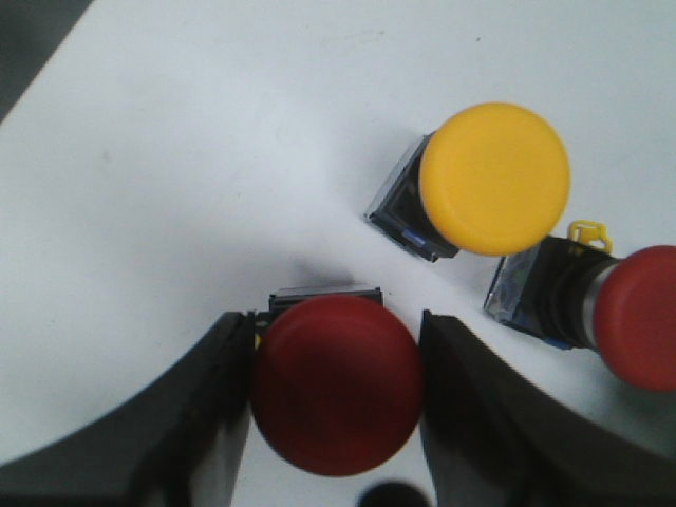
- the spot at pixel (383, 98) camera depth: 20.3 cm
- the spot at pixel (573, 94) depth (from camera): 21.2 cm
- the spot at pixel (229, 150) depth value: 19.5 cm
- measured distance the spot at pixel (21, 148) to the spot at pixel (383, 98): 13.3 cm
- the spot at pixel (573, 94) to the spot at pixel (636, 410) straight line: 13.1 cm
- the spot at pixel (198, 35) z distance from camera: 19.3 cm
